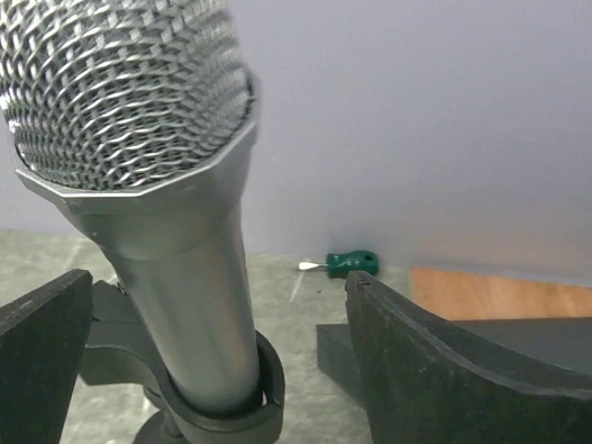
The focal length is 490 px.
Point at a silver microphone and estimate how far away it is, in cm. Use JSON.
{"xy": [125, 84], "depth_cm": 7.5}
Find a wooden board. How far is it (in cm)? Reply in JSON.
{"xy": [462, 296], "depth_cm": 56.0}
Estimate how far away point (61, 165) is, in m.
0.084
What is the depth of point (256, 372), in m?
0.174
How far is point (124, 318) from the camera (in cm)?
20.1
